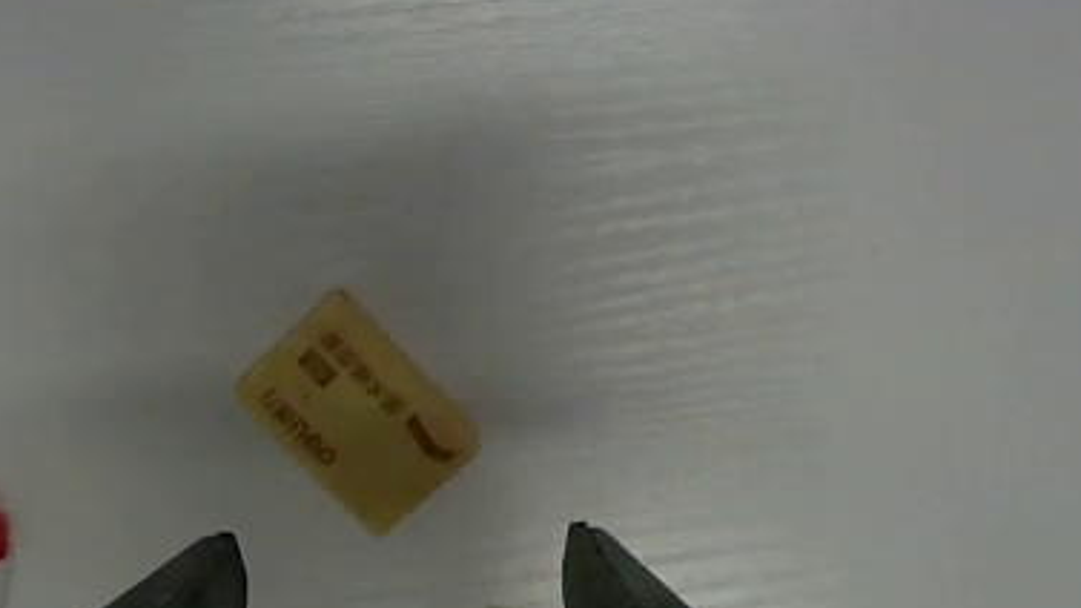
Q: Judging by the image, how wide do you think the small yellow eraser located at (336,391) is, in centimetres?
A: My estimate is 3.5 centimetres.
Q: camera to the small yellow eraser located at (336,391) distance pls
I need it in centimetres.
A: About 18.3 centimetres.
